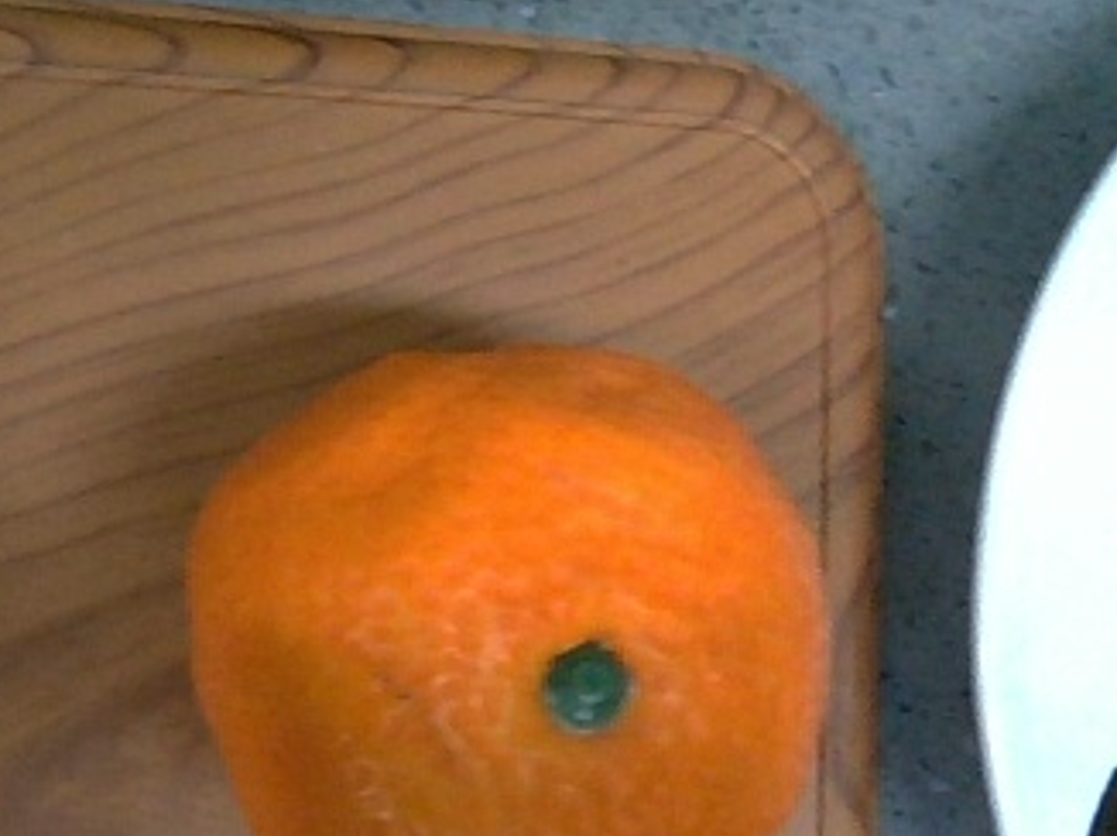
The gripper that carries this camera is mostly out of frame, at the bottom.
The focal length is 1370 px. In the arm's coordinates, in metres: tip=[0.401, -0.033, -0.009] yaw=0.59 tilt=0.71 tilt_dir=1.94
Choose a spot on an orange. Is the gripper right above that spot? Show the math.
Orange: pixel (505, 656)
Going straight down, the gripper lands at: (434, 798)
Gap right in the image ≈ 0.006 m
Gap up in the image ≈ 0.014 m
Image right, in the arm's axes = (cos(yaw), sin(yaw)) = (cos(0.59), sin(0.59)) = (0.831, 0.556)
Image up, in the arm's axes = (-sin(yaw), cos(yaw)) = (-0.556, 0.831)
Move = gap right × image right + gap up × image up = 0.006 × (0.831, 0.556) + 0.014 × (-0.556, 0.831) = (-0.003, 0.015) m
Goal = tip + move = (0.401, -0.033) + (-0.003, 0.015) = (0.398, -0.018) m
Length of the move = √((-0.003)² + 0.015²) = 0.015 m
Lined up (within 0.02 m)? 0.015 < 0.02, so yes
